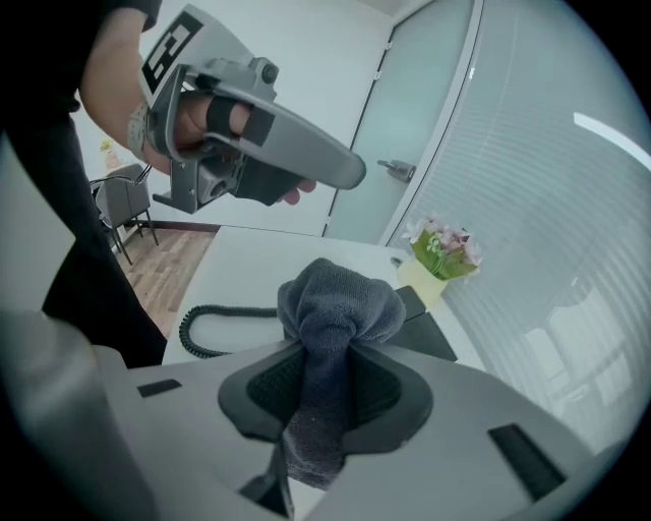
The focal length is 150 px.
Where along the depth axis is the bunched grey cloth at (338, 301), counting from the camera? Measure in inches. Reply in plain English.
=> From the lens, the bunched grey cloth at (338, 301) is about 4.0 in away.
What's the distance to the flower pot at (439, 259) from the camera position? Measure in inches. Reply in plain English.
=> In camera coordinates, the flower pot at (439, 259) has a depth of 12.0 in.
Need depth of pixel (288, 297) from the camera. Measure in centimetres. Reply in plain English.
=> The camera is separated from pixel (288, 297) by 11.0 cm.
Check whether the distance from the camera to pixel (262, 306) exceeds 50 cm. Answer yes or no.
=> No.
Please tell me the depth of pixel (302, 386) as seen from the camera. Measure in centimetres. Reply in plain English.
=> Seen from the camera, pixel (302, 386) lies at a depth of 8.1 cm.
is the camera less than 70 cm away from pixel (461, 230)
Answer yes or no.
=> Yes.
